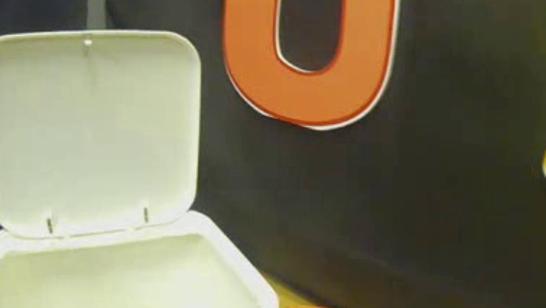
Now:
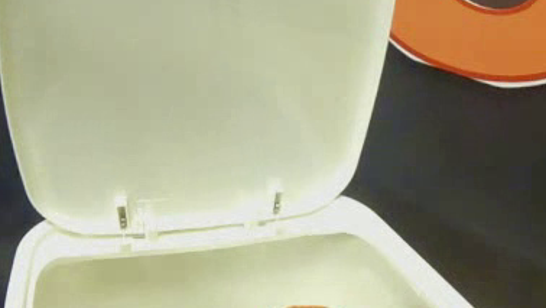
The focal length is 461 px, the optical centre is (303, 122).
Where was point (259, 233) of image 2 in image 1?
[137, 235]
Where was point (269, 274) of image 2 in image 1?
[150, 263]
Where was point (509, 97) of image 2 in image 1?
[324, 133]
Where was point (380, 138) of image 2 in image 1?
[247, 173]
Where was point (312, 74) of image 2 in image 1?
[155, 133]
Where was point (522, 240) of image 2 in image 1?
[355, 242]
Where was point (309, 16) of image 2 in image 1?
[148, 98]
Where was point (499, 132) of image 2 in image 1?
[323, 161]
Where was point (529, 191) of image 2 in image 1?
[351, 204]
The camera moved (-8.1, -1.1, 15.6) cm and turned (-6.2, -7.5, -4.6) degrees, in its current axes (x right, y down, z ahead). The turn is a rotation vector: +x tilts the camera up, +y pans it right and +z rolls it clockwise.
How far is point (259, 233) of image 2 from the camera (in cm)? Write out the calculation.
Match in image 1: (137, 235)
Lens distortion: too large to triangulate
Depth: about 27.1 cm
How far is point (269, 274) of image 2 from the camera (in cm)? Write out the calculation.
Match in image 1: (150, 263)
Lens distortion: too large to triangulate
Depth: about 29.1 cm
